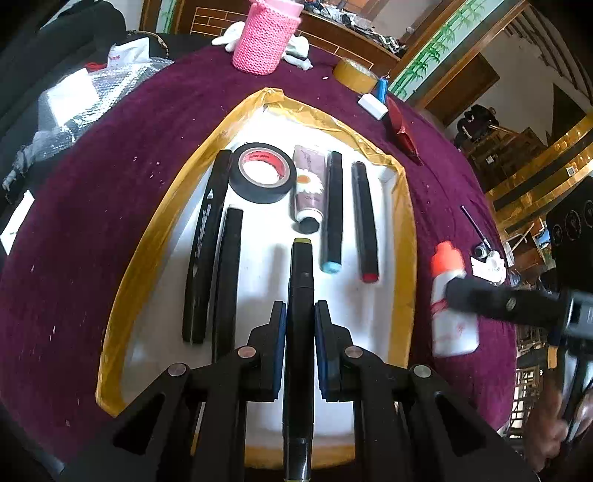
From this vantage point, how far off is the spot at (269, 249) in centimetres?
17.3
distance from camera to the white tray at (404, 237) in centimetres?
19.9
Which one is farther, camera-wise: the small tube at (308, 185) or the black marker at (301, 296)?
small tube
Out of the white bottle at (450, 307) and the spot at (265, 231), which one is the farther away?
spot at (265, 231)
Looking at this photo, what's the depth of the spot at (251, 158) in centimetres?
19.2
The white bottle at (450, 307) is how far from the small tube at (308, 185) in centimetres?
14.8
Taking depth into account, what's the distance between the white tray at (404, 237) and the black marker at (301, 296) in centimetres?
13.3
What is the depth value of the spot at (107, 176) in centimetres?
13.8
